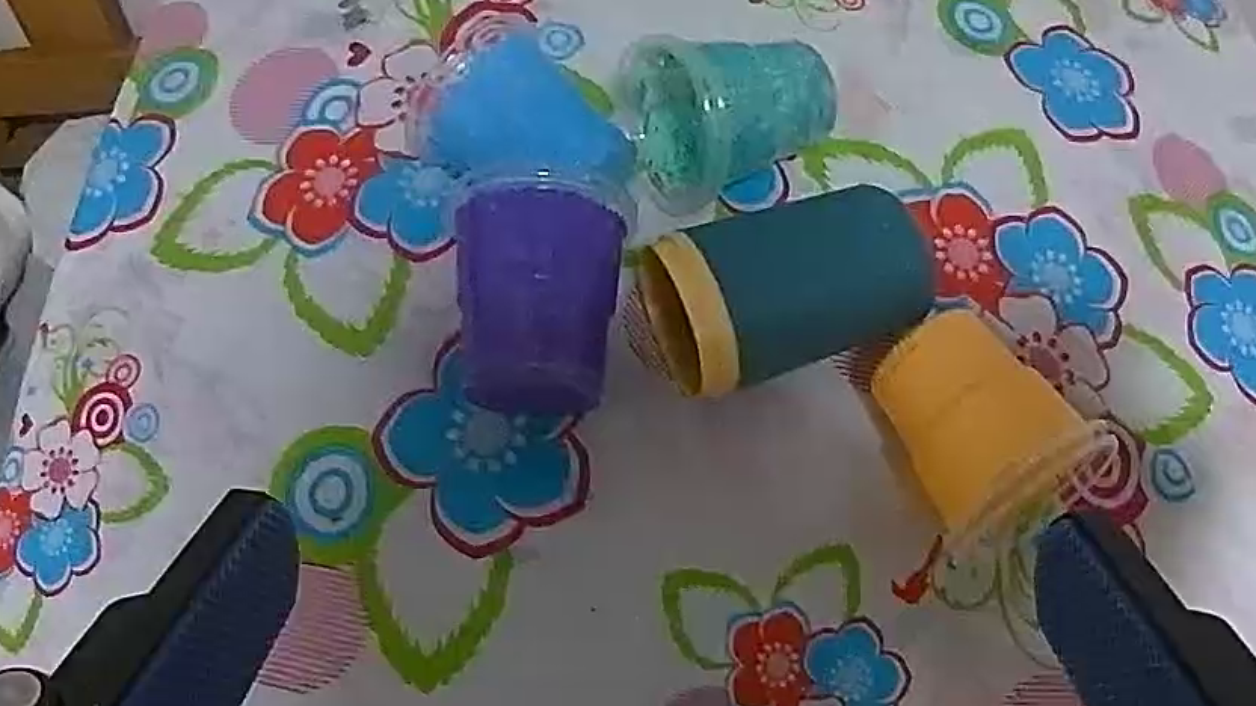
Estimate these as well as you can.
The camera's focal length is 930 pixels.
The overall length of the purple cup @ (539, 243) works out to 8.6 centimeters.
The real width of the purple cup @ (539, 243) is roughly 6.0 centimeters.
The z-distance from the camera to the purple cup @ (539, 243) is 33.3 centimeters.
Measured from the camera, the closer of the teal glitter cup @ (707, 115) and the orange cup @ (974, 427) is the orange cup.
Between the teal glitter cup @ (707, 115) and the orange cup @ (974, 427), the distance is 16.1 centimeters.
